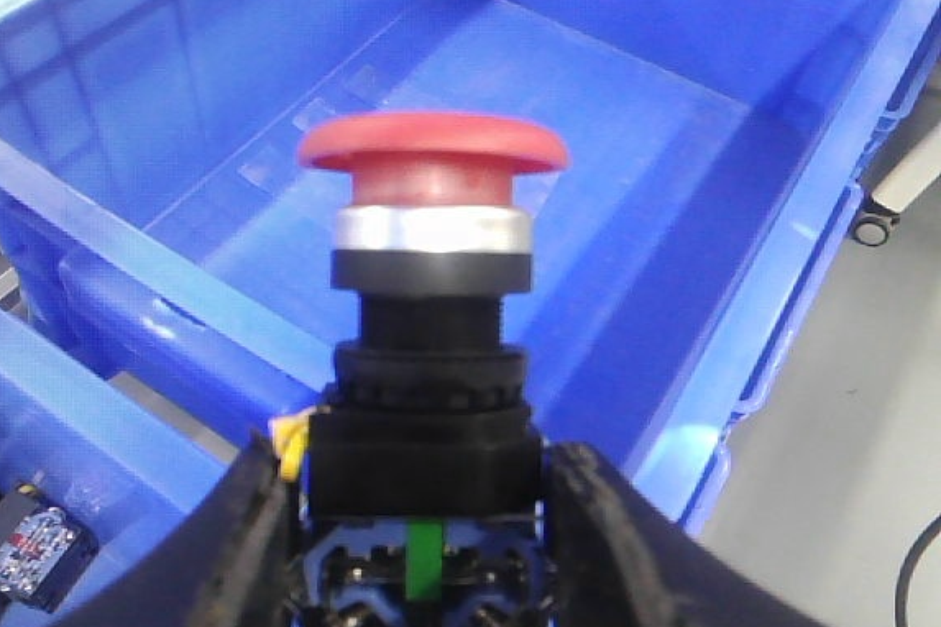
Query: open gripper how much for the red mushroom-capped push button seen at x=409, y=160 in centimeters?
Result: 1.2 centimeters.
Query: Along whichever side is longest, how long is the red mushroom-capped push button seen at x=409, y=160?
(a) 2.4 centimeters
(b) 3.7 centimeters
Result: (b)
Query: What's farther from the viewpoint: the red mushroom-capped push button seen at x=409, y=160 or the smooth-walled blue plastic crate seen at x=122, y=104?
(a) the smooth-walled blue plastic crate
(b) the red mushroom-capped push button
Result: (a)
